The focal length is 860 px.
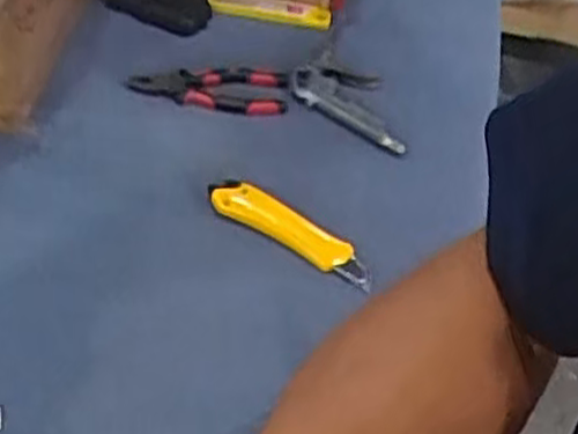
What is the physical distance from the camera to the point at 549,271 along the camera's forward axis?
14.32 inches

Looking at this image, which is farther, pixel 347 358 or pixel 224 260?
pixel 224 260

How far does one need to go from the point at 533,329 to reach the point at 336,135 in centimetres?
44.9

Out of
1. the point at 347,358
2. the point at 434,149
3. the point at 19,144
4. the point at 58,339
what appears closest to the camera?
the point at 347,358

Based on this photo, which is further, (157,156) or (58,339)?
(157,156)

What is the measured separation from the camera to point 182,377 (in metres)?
0.664

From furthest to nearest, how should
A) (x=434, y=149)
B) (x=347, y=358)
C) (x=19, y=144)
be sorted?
(x=434, y=149), (x=19, y=144), (x=347, y=358)

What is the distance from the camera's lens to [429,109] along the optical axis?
89.7 centimetres

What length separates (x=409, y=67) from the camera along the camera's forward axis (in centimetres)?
90.8

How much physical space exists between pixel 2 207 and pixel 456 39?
54.7cm

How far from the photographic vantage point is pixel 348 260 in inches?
29.56

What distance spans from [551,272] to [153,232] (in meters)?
0.446

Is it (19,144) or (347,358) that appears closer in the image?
(347,358)

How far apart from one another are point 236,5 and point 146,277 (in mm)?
320

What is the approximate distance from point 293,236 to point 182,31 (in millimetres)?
262

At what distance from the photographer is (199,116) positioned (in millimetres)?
825

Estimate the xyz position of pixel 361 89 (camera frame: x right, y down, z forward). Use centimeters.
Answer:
(6.9, -12.3, 84.6)

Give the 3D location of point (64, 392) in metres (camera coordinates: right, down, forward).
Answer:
(-0.171, 0.134, 0.647)

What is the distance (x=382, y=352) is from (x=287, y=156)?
452 mm

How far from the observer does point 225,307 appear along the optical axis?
711 millimetres

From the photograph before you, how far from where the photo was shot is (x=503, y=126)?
0.388 meters

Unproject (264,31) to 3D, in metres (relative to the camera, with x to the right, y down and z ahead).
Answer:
(-0.025, -0.186, 0.872)

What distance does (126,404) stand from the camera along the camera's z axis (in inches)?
25.62
